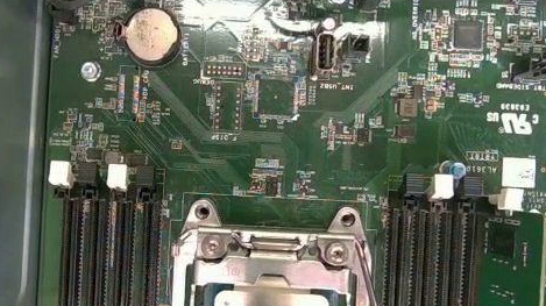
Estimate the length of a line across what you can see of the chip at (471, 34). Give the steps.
Real span ≈ 1.1 cm
Endpoints: (453, 34), (482, 34)
Span in the image = 482 - 453 = 29 px
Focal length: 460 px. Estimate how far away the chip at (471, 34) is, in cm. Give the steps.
Distance = focal length × real span / span in the image = 460 × 1.1 / 29 = 17.4 cm
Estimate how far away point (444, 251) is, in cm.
17.5
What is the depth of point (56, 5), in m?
0.161
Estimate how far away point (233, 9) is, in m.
0.179
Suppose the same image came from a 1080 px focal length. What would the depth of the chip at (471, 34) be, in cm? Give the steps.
Distance = focal length × real span / span in the image = 1080 × 1.1 / 29 = 41.0 cm
